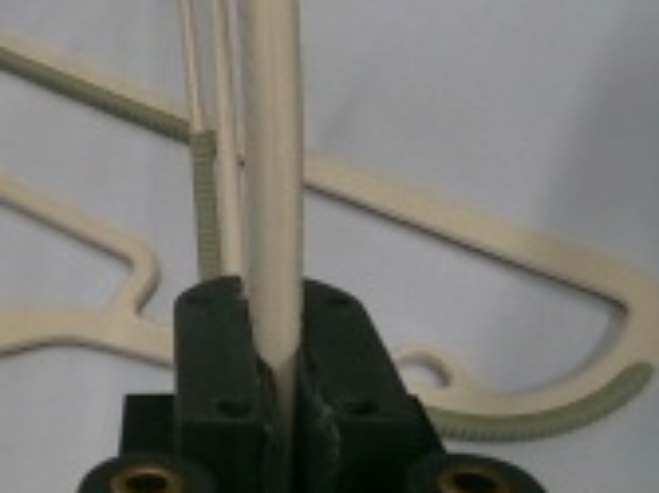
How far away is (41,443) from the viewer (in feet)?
0.68

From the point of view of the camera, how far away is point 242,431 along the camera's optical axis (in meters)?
0.08

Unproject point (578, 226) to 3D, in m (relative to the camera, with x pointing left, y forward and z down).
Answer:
(-0.073, 0.275, -0.005)

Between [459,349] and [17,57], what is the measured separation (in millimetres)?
175

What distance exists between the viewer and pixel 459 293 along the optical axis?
25.4 centimetres

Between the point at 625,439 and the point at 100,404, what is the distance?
136 mm

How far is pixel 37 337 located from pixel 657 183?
0.20 meters

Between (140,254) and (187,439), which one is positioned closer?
(187,439)

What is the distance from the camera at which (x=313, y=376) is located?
0.285ft

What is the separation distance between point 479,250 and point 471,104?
0.200ft

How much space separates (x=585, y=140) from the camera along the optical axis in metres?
0.30

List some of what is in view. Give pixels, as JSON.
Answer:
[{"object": "cream hanger", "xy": [266, 124]}]

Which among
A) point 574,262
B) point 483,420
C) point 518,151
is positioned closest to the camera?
point 483,420

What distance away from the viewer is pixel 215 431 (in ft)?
0.25

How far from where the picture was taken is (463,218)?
0.27 metres

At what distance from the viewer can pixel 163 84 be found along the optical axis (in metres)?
0.29

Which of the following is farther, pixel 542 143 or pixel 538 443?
pixel 542 143

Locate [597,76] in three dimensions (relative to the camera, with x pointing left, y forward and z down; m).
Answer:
(-0.089, 0.317, -0.057)
